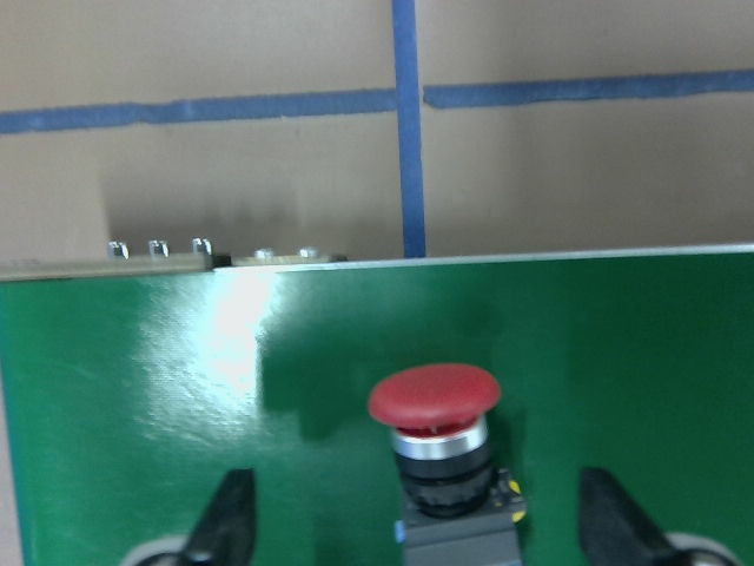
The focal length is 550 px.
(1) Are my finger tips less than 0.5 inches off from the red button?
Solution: nope
